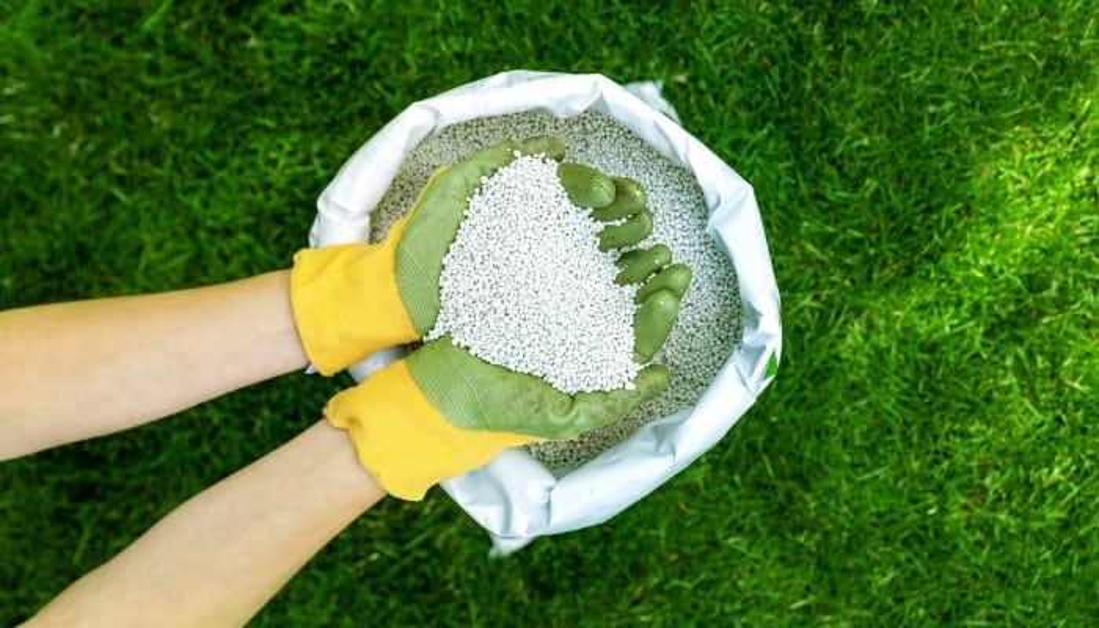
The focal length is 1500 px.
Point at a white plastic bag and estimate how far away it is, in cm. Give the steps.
Position in the image: (658, 443)
Opposite edges: (498, 76), (653, 485)
Size in pixels = √((653 − 498)² + (485 − 76)²) = 437 px
Actual size ≈ 29.7 cm
Distance = focal length × actual size ÷ size in pixels = 1500 × 29.7 ÷ 437 = 101.9 cm
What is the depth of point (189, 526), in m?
0.955
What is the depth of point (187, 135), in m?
1.165
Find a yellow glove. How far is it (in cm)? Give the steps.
Position in the image: (463, 413)
Opposite edges: (335, 426), (664, 385)
Size in pixels = √((664 − 335)² + (426 − 385)²) = 332 px
Actual size ≈ 21.4 cm
Distance = focal length × actual size ÷ size in pixels = 1500 × 21.4 ÷ 332 = 96.7 cm
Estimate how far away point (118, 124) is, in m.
1.166
